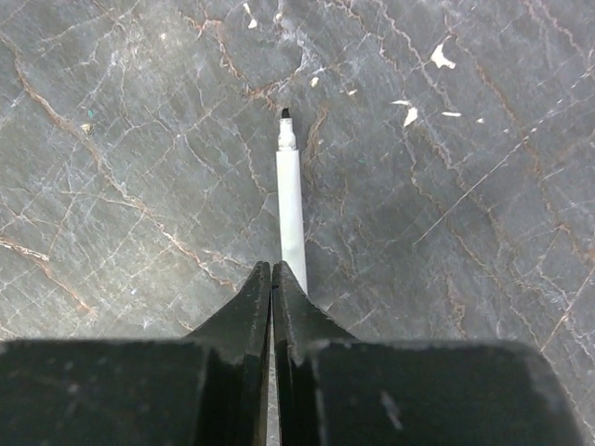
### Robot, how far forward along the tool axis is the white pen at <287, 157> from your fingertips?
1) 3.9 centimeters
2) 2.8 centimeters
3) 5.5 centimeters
1) 3.9 centimeters

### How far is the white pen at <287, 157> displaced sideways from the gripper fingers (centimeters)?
0.6 centimeters right

